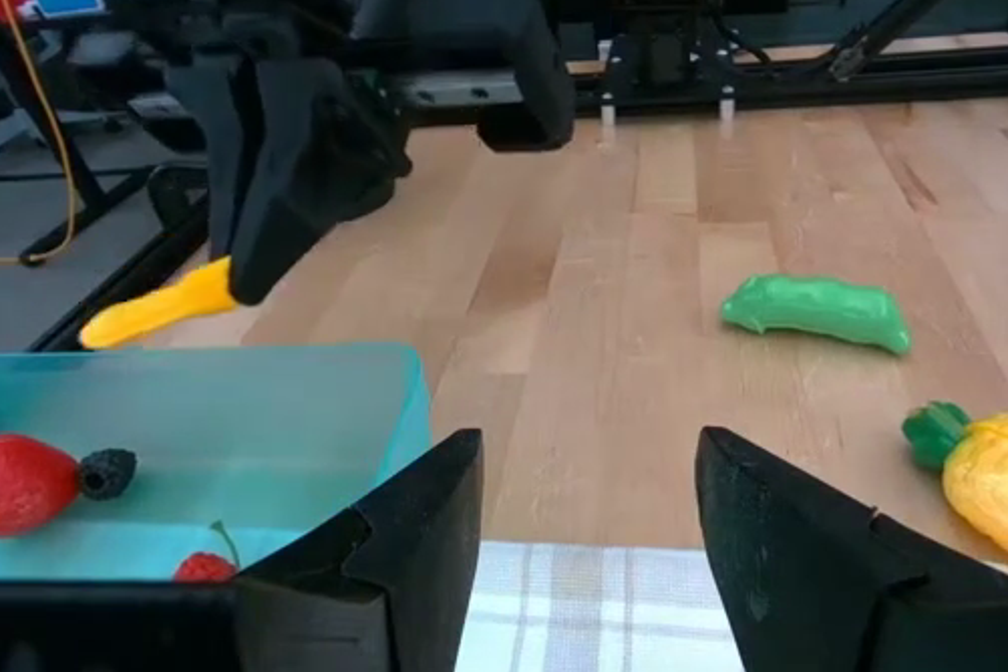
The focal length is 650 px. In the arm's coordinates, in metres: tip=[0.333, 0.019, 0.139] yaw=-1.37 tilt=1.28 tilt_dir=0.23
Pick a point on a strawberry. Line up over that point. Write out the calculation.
Strawberry: at (9, 491)
Spot straight below the gripper: below the picture
Error right in the picture ≈ -0.252 m
Error up in the picture ≈ 0.111 m
Picture right, in the arm's axes = (cos(yaw), sin(yaw)) = (cos(-1.37), sin(-1.37)) = (0.199, -0.980)
Picture up, in the arm's axes = (-sin(yaw), cos(yaw)) = (0.980, 0.199)
Move = error right × picture right + error up × picture up = -0.252 × (0.199, -0.980) + 0.111 × (0.980, 0.199) = (0.059, 0.269) m
New position = tip + move = (0.333, 0.019) + (0.059, 0.269) = (0.392, 0.288) m
Distance to move = √(0.059² + 0.269²) = 0.275 m
Already lined up (within 0.02 m)? 0.275 ≥ 0.02, so no
